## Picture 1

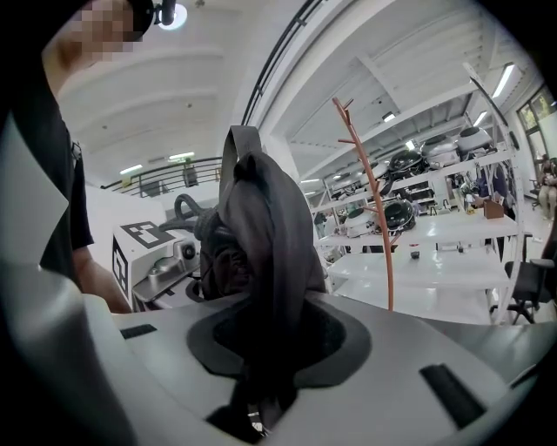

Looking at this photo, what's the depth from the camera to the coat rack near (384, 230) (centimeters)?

That's 65 cm.

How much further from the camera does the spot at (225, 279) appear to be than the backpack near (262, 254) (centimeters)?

2 cm, approximately.

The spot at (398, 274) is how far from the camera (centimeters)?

109 cm.

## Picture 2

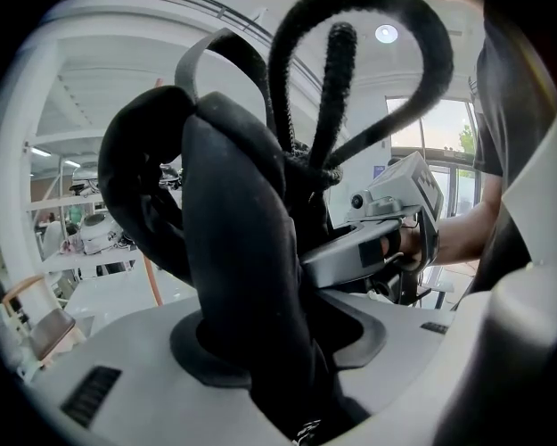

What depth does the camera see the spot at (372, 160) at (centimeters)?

316 cm, roughly.

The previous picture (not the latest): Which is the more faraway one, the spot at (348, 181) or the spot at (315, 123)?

The spot at (315, 123), by depth.

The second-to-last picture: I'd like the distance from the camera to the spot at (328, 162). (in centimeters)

127 cm or so.

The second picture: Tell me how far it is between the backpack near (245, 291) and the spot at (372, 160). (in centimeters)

I get 448 cm.

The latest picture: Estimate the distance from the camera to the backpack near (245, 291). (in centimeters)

The depth is 6 cm.

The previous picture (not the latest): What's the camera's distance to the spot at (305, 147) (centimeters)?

290 cm.

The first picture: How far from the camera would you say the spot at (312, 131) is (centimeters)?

Roughly 236 cm.

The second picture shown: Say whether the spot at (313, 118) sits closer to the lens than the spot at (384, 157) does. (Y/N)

Y

